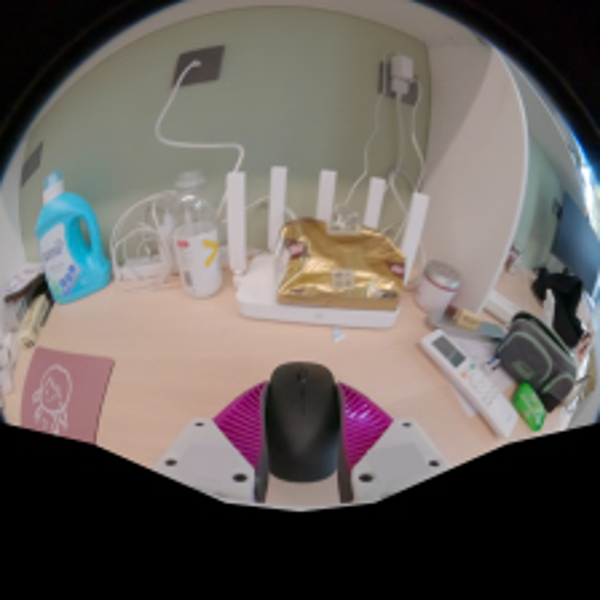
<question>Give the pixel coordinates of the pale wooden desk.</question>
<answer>(188, 362)</answer>
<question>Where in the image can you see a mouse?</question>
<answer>(304, 416)</answer>
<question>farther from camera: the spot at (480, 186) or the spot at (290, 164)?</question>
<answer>The spot at (290, 164)</answer>
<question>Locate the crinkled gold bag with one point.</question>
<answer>(346, 263)</answer>
